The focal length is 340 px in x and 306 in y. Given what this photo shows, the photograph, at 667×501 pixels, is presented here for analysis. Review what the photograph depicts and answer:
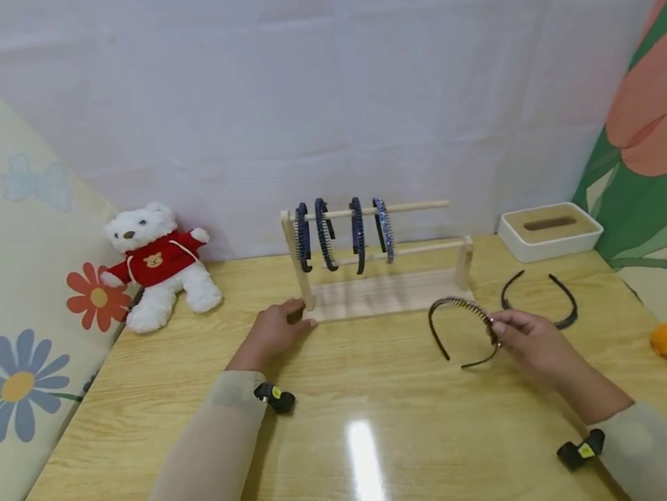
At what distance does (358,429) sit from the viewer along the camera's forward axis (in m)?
0.500

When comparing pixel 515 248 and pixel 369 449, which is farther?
pixel 515 248

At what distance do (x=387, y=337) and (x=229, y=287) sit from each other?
1.209 feet

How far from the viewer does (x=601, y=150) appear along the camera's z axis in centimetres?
62.2

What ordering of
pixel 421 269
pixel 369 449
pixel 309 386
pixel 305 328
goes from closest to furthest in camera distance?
pixel 369 449 → pixel 309 386 → pixel 305 328 → pixel 421 269

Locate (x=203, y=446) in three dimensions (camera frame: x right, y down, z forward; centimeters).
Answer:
(-15.3, 25.7, 42.4)

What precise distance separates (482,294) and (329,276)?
0.322 m

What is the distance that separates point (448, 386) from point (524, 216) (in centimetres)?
43.5

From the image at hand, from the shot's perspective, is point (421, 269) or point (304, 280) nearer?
point (304, 280)

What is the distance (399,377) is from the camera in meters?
0.551

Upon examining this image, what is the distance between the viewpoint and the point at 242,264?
0.824 metres

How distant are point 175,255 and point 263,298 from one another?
0.650ft

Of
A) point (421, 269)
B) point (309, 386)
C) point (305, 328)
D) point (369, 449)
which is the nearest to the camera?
point (369, 449)

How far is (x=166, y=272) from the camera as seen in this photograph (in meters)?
0.732

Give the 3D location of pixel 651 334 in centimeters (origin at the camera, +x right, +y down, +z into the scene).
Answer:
(53.4, 15.5, 51.4)

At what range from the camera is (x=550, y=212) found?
0.694 meters

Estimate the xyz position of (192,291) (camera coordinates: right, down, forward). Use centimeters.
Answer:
(-27.6, 8.9, 70.6)

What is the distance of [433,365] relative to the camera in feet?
1.834

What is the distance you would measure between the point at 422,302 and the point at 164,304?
1.686ft

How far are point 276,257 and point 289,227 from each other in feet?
1.045

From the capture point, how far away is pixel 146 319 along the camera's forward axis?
0.682 metres

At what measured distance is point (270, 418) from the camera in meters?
0.526

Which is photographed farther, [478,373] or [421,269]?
[421,269]
